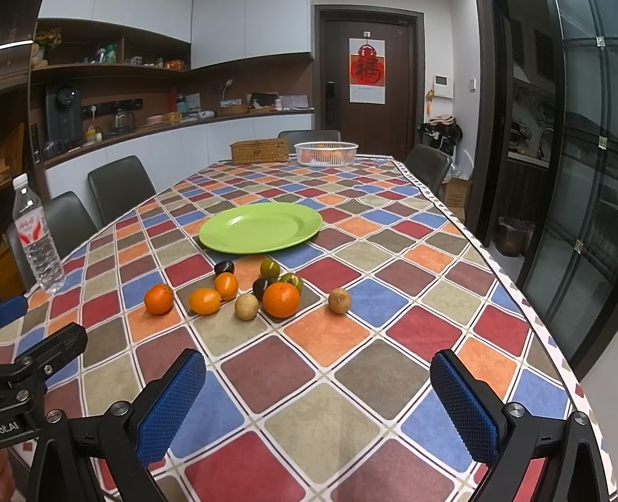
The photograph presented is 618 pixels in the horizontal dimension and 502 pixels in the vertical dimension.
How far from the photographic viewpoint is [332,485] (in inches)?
5.29

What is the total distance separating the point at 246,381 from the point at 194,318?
115mm

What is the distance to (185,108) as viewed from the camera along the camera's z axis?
2.18m

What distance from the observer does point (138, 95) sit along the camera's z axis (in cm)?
160.5

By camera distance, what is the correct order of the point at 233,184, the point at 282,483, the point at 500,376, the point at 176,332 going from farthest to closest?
the point at 233,184
the point at 176,332
the point at 500,376
the point at 282,483

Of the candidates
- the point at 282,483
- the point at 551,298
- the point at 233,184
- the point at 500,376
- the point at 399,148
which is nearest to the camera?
the point at 282,483

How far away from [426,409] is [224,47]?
2.49m

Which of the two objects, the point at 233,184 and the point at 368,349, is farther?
the point at 233,184

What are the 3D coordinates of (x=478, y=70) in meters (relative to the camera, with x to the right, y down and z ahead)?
(1.225, -1.365, 1.406)

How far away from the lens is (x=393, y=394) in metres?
0.20

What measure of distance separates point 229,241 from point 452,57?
8.632ft

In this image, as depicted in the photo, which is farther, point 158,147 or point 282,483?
point 158,147

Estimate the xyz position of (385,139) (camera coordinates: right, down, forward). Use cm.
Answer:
(73.2, -109.1, 242.9)

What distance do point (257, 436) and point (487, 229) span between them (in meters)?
2.25

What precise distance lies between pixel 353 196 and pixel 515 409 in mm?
654

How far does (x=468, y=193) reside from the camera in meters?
1.87

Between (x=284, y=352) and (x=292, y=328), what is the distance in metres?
0.03

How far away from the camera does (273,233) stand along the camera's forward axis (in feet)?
1.56

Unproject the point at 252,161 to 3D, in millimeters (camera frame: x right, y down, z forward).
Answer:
(-250, -400, 1153)

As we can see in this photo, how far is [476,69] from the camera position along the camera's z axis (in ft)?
4.72

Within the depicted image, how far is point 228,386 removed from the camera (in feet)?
0.70

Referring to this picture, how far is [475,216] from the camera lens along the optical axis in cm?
187.5

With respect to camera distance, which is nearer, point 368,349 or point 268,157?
point 368,349
